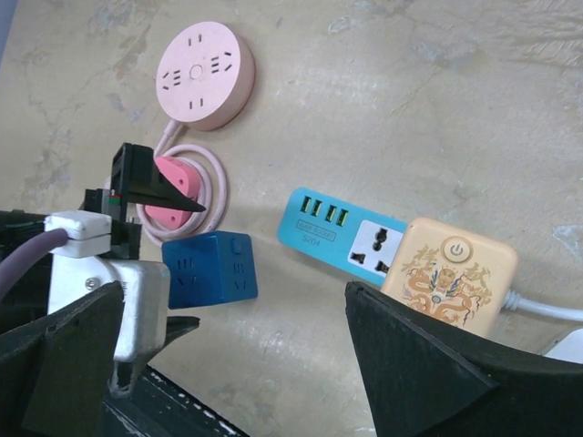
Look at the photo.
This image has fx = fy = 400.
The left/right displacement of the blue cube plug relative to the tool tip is 2.4 centimeters left.
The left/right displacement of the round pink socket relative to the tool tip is 2.8 centimeters left.
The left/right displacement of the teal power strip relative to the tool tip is 7.5 centimeters right.
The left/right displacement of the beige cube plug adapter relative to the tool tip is 11.4 centimeters right.
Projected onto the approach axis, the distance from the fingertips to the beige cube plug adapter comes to 4.2 centimeters.
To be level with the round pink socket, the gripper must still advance 28.8 centimeters.
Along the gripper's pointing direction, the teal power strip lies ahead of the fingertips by 11.9 centimeters.
